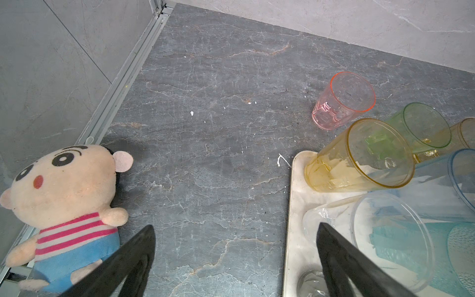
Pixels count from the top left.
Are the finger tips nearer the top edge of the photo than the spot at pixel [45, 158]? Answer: no
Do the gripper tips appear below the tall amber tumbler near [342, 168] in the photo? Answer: yes
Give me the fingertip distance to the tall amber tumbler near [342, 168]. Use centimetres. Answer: 17.7
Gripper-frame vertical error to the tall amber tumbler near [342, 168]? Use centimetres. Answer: down by 3.5
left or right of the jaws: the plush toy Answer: left
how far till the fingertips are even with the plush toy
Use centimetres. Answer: 9.0
